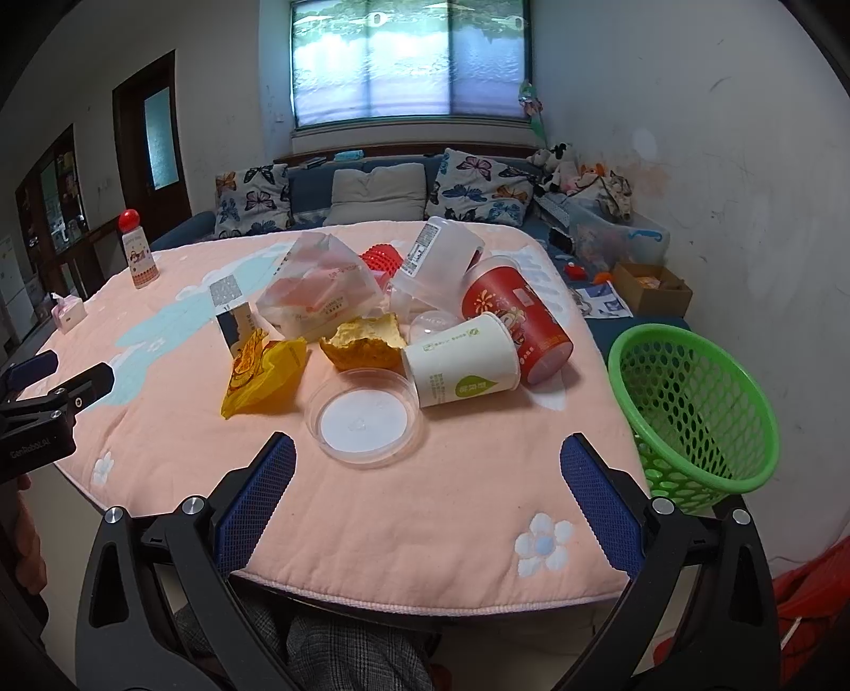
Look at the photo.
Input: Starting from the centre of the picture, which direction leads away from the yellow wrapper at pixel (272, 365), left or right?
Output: right
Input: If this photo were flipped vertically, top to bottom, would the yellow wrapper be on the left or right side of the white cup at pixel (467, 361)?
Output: left
